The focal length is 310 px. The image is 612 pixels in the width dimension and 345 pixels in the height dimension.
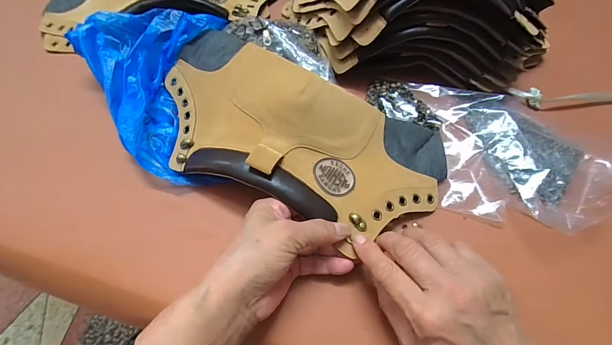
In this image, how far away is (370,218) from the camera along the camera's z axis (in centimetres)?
26.8

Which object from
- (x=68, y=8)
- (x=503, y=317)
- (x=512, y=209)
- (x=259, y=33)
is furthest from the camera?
(x=68, y=8)

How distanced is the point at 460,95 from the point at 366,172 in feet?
0.514

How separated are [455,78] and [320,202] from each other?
22.0 cm

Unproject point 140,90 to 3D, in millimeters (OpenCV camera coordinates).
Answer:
(-174, -86, 324)

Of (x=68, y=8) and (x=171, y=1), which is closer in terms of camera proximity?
(x=171, y=1)

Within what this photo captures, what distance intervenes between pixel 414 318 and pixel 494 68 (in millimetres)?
282

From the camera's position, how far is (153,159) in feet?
1.009

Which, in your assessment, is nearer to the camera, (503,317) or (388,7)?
(503,317)

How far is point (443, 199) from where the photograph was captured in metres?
0.306

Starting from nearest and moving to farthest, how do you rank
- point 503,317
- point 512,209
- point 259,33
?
1. point 503,317
2. point 512,209
3. point 259,33

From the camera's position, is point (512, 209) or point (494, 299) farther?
point (512, 209)

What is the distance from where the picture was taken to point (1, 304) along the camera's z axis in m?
1.043

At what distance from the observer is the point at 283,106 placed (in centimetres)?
27.4

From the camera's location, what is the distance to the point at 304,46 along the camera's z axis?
1.100ft

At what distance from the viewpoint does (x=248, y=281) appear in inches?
7.97

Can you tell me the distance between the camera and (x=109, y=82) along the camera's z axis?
31.5 cm

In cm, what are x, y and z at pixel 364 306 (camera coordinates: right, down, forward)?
(5.0, 11.4, 26.3)

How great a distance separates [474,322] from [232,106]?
25.5 centimetres

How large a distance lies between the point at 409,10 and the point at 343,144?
0.151m

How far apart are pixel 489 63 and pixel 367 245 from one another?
0.247 meters

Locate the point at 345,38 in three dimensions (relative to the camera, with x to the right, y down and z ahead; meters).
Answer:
(0.043, -0.143, 0.330)

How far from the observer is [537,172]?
0.940 feet
